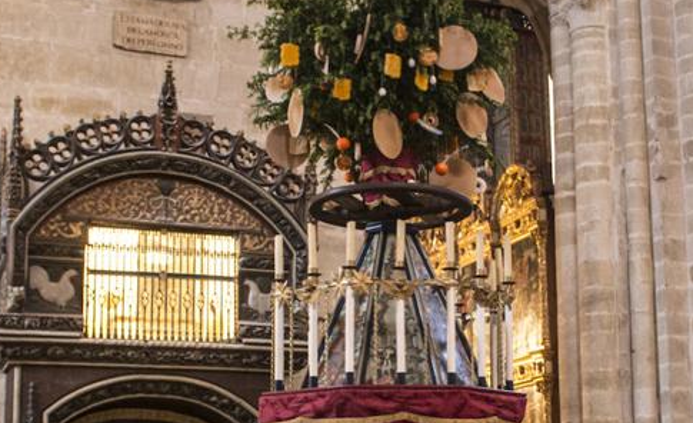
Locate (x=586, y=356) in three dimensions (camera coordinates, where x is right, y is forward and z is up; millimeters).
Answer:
(2688, 13640, -1622)

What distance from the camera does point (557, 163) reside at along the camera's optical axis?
14672 mm

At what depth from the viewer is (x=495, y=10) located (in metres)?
18.5

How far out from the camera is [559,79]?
48.6 ft

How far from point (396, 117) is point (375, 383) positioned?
1.49 meters

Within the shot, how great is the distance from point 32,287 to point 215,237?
1641 millimetres

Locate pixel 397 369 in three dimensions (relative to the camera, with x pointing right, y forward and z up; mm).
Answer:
(248, 5925, -763)

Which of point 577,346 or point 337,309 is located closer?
point 337,309

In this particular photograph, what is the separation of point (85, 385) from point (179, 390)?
2.59 feet

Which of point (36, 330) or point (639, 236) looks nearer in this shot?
point (36, 330)

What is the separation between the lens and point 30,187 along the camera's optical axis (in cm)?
1095

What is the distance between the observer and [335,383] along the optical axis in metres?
6.14

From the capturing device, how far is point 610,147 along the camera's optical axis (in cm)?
1415

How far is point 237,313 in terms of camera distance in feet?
35.9

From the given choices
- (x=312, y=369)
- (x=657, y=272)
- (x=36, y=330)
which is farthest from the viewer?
(x=657, y=272)

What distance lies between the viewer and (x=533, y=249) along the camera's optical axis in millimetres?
16272

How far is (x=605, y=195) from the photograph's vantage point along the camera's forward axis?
1399cm

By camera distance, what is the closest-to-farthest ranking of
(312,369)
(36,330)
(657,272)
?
1. (312,369)
2. (36,330)
3. (657,272)

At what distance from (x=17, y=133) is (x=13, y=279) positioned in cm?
147

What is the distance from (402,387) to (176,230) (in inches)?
219

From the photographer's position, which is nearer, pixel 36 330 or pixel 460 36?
pixel 460 36

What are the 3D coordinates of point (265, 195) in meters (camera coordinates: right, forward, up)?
(-0.73, 11.12, 0.14)

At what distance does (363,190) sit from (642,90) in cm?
859
